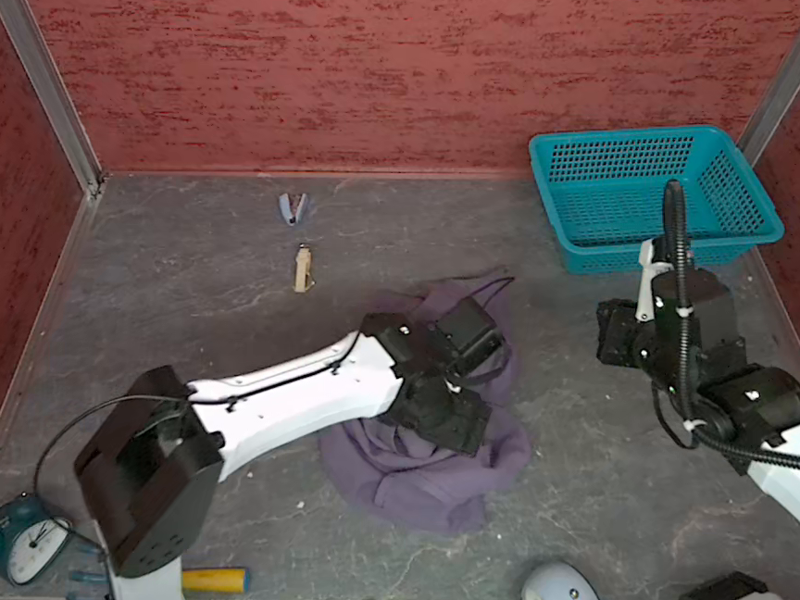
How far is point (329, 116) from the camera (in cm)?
116.3
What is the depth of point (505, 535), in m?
0.84
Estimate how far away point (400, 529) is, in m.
0.85
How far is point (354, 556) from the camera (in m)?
0.83
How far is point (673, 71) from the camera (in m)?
1.10
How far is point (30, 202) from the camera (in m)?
1.08
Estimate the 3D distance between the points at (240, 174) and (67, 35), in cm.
35.8
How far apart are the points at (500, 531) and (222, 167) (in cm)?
79.0
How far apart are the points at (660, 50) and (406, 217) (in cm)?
49.1
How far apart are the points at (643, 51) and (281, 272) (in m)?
0.68
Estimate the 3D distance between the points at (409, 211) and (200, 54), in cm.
43.8
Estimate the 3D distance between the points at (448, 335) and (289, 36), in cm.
59.2
